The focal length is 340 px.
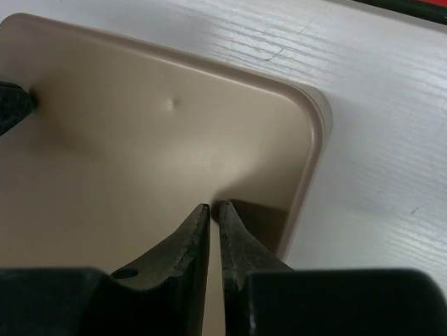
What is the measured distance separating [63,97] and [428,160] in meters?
0.192

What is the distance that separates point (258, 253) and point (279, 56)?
0.438 ft

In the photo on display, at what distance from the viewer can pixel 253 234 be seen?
0.104 meters

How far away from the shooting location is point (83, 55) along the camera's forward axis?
0.159 meters

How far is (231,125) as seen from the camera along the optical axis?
140mm

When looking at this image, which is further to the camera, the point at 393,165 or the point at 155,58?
the point at 393,165

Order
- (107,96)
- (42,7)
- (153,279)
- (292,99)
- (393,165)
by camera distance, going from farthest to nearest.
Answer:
1. (42,7)
2. (393,165)
3. (107,96)
4. (292,99)
5. (153,279)

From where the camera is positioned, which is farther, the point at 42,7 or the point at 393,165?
the point at 42,7

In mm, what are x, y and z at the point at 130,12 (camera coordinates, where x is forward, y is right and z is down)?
(217, -61, -102)

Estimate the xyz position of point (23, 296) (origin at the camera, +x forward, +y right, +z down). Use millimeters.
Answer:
(33, -20, 13)

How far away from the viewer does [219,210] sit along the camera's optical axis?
5.85 inches

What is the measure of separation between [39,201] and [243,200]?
0.124 metres

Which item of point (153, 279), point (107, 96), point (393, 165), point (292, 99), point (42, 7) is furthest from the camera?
point (42, 7)

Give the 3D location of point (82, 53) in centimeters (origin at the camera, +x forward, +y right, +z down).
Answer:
(15.9, -6.7, -5.5)

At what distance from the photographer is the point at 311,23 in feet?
0.588

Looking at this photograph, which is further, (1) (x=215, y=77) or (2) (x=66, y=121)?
(2) (x=66, y=121)

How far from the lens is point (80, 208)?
0.182 metres

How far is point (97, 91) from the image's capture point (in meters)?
0.161

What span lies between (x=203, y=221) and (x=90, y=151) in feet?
0.260

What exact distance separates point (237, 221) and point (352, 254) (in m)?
0.113

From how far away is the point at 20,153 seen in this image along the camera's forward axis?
189 millimetres

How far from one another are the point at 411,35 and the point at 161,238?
156 millimetres

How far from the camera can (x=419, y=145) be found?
0.174 metres
